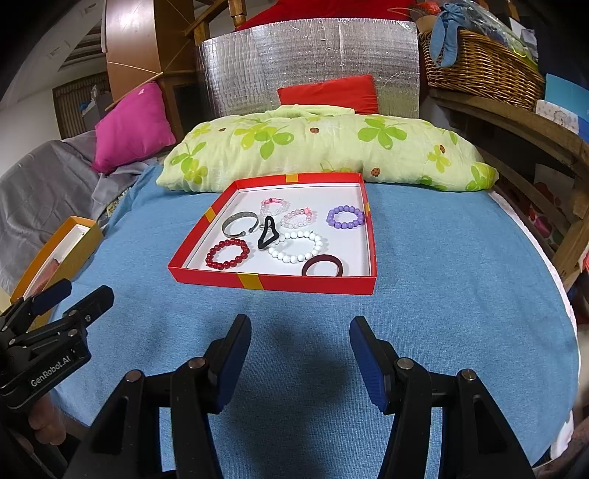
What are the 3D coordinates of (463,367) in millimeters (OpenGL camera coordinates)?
(161, -105, -160)

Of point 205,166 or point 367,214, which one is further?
point 205,166

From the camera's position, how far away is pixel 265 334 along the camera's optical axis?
0.725ft

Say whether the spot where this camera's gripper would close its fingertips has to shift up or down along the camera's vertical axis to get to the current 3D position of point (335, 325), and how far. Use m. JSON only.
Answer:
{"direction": "down", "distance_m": 0.030}

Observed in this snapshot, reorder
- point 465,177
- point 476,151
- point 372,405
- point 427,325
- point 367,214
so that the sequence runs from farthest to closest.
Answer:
point 476,151 > point 465,177 > point 367,214 > point 427,325 > point 372,405

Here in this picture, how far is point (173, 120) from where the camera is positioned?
29.18 inches

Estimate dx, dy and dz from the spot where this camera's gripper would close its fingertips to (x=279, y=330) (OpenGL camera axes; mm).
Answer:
(-20, -36, -94)

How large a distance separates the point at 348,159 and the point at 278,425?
421 millimetres

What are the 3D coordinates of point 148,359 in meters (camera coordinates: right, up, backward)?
(-0.177, -0.118, -0.206)

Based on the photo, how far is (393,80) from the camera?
664 millimetres

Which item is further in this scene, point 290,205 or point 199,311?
point 290,205

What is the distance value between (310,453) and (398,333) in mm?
140

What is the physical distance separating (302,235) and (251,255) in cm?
7.5

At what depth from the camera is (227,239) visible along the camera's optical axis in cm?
32.7

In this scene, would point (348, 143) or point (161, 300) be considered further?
point (348, 143)

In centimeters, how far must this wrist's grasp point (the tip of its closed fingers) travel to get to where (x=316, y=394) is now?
9.4

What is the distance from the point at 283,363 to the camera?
0.650 ft

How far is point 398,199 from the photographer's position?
1.252ft

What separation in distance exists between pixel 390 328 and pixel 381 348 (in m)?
0.140

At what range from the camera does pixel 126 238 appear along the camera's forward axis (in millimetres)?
413

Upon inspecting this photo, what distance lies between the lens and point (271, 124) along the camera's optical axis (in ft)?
1.438

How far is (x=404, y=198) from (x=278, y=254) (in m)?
0.268

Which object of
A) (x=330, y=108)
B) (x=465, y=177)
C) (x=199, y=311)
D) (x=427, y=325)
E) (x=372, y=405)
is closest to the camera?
(x=372, y=405)

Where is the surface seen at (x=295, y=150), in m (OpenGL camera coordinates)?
(-0.007, 0.214, -0.408)

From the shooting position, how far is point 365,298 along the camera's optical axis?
0.784ft

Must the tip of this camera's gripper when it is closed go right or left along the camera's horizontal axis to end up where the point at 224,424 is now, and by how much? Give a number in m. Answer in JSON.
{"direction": "left", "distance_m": 0.068}

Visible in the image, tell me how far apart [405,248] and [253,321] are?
22.0 centimetres
